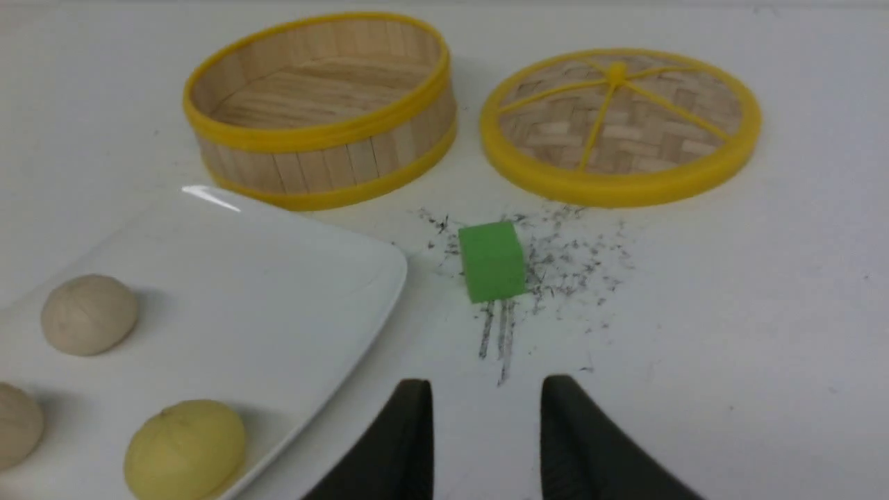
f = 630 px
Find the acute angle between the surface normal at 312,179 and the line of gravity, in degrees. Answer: 89°.
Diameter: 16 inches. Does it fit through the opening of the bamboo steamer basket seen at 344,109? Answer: No.
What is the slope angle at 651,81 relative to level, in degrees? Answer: 10°.
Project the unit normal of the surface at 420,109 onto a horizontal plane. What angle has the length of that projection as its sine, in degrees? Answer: 89°.
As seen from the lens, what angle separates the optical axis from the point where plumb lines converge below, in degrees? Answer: 49°.
